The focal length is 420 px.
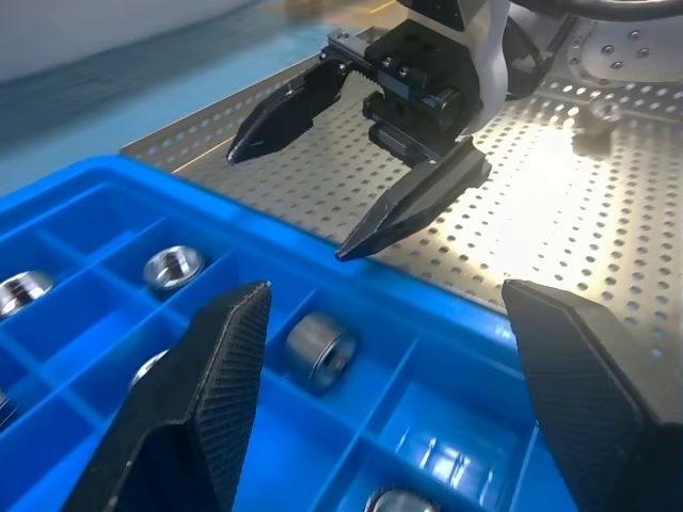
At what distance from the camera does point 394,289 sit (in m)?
0.19

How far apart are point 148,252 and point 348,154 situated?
0.21 m

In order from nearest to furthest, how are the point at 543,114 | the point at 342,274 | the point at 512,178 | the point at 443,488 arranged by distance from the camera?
the point at 443,488 → the point at 342,274 → the point at 512,178 → the point at 543,114

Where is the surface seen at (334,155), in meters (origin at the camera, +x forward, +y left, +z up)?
(0.389, 0.004, 0.097)

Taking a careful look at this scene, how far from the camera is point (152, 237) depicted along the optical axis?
248mm

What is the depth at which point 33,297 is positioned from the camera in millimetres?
225

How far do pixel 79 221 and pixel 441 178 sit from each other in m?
0.22

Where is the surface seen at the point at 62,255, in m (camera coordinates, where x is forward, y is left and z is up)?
(0.238, 0.159, 0.002)

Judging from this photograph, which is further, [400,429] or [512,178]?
[512,178]

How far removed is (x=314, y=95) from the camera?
214mm

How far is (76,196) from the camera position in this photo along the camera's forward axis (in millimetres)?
259

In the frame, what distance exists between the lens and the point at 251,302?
91 mm

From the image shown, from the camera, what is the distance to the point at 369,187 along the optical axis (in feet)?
1.15

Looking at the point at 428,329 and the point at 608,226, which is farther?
the point at 608,226

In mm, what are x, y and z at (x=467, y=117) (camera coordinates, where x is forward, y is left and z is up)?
(182, -56, 62)

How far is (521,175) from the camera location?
1.196 feet

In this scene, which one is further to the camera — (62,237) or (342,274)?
(62,237)

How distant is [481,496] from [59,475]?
0.18 m

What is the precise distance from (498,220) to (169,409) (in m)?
0.30

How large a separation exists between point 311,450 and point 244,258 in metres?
0.10

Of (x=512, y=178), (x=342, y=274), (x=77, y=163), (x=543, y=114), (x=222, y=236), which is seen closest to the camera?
(x=342, y=274)

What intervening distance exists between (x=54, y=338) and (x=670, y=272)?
14.66 inches

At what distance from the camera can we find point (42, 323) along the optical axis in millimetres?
210
